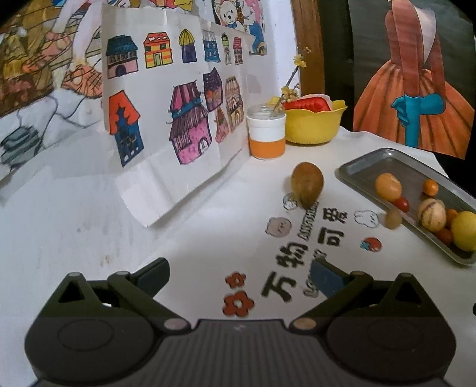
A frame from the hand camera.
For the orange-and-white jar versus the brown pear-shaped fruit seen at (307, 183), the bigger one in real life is the orange-and-white jar.
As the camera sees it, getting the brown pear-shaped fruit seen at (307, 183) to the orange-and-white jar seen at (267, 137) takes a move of 1.6 in to the left, 4.3 in up and 5.2 in forward.
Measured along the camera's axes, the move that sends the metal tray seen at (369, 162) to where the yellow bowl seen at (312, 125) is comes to 4.3 in to the left, 3.5 in up and 2.0 in forward.
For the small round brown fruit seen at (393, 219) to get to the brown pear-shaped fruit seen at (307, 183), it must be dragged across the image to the left.
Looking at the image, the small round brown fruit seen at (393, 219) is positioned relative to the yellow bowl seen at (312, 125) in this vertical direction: down.
